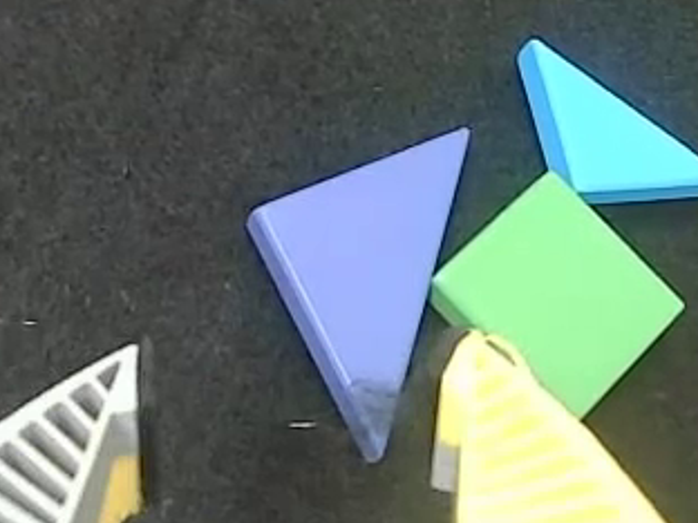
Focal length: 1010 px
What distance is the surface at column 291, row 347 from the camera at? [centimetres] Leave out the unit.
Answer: 18.3
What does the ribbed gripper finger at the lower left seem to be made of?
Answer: Plastic or flexible rubber
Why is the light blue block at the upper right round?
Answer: The light blue block isn't round; it is triangular.
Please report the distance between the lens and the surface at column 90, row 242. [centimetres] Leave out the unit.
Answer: 17.8
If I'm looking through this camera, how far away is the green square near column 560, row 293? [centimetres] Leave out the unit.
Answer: 19.0
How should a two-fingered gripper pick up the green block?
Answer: Grip it by two opposite sides
